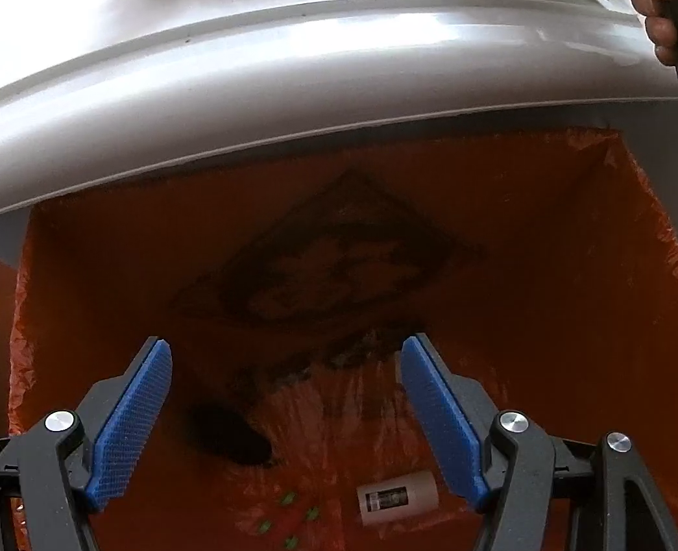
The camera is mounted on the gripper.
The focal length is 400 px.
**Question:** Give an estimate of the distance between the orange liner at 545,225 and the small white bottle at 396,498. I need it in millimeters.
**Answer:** about 289 mm

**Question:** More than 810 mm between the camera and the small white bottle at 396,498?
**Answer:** no

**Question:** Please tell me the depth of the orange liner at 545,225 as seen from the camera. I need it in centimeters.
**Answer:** about 26.5 cm

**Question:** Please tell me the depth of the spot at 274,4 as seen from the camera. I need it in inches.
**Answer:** about 6.5 in

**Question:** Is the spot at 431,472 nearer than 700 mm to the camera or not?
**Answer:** yes

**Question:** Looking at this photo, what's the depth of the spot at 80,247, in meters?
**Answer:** about 0.182 m

